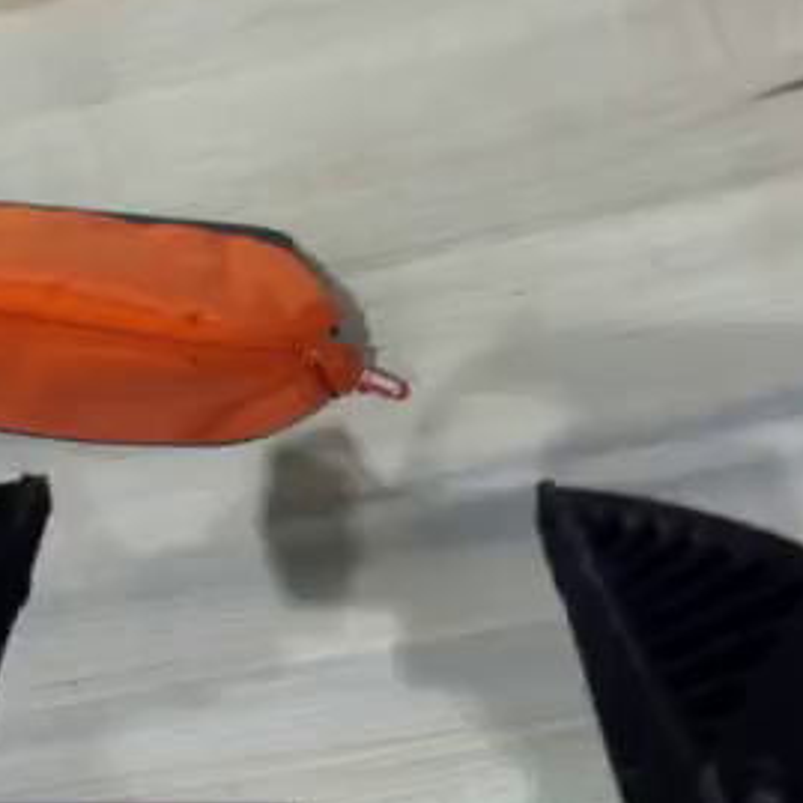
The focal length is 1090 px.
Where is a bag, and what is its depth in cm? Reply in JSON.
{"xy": [7, 317], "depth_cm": 35.4}
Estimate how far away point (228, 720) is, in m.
0.435
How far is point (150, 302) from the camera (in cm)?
35.5
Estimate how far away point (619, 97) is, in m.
0.421
